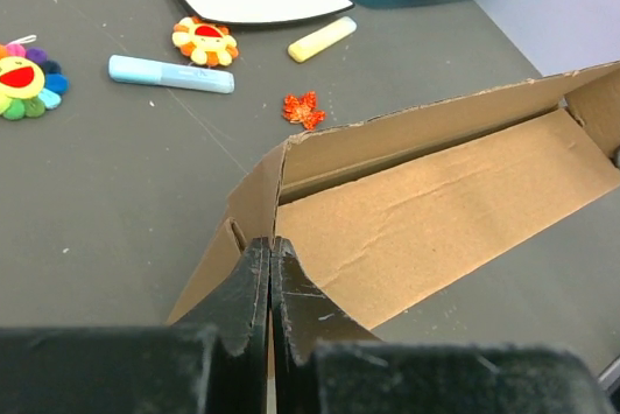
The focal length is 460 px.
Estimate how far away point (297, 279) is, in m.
0.108
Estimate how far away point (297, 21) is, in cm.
55.2
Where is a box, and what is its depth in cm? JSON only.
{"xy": [395, 203], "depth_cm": 21.4}
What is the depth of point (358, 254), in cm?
19.5
